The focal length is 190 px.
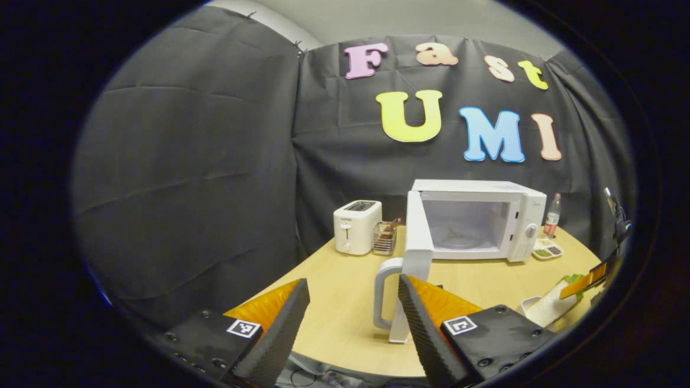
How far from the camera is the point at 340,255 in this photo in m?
0.67

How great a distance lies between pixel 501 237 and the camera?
1.466ft

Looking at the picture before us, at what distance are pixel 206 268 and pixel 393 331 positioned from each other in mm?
788

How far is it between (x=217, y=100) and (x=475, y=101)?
4.183 ft

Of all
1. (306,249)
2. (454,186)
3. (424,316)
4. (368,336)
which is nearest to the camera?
(424,316)

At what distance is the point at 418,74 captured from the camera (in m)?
0.82

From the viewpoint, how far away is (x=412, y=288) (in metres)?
0.11

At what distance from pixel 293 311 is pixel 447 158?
961 mm

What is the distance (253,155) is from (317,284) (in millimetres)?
711

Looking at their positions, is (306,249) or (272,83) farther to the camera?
(306,249)

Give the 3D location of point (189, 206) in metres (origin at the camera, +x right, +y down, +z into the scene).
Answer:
(-0.608, 0.054, 0.552)

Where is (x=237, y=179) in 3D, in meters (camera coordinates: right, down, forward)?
(-0.486, -0.075, 0.759)

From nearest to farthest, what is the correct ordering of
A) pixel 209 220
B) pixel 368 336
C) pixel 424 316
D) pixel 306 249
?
pixel 424 316
pixel 368 336
pixel 209 220
pixel 306 249

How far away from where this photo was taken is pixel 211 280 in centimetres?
59.6

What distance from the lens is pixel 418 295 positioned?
4.04 inches

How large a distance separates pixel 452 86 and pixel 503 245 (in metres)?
0.92

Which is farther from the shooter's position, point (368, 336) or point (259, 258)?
point (259, 258)

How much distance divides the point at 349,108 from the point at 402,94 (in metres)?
0.31

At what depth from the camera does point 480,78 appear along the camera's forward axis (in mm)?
656

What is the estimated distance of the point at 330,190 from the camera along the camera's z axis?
1.09m

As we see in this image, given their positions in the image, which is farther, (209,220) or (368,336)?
(209,220)

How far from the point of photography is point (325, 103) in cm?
101.2

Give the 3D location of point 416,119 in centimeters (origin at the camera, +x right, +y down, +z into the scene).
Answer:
(36.7, -44.2, 86.0)
